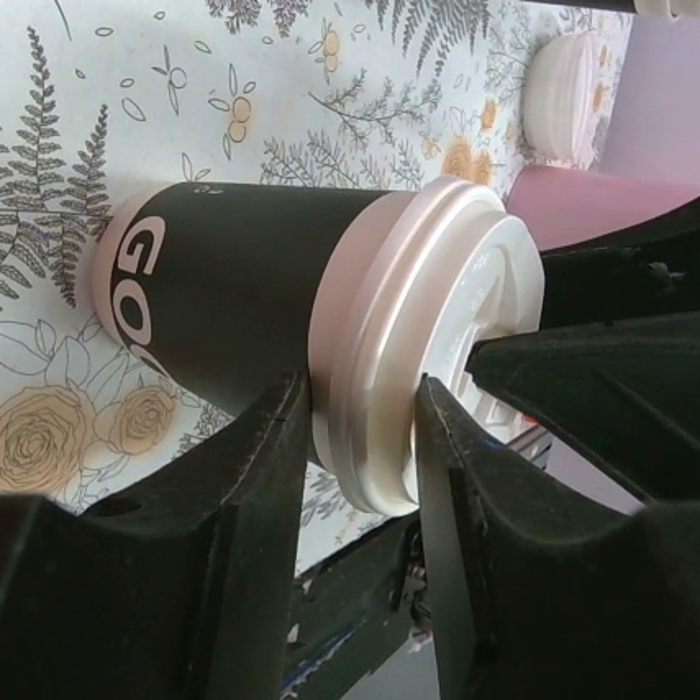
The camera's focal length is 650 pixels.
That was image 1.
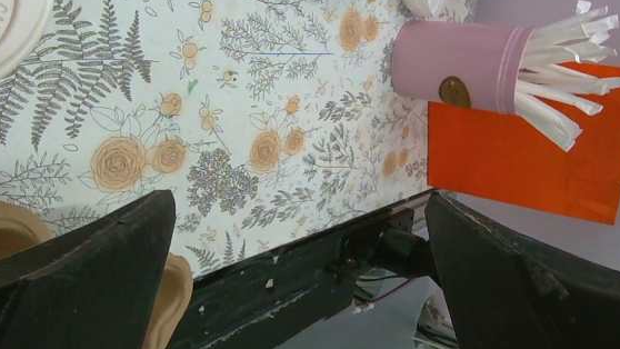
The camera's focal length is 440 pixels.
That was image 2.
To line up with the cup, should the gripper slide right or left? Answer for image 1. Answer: Left
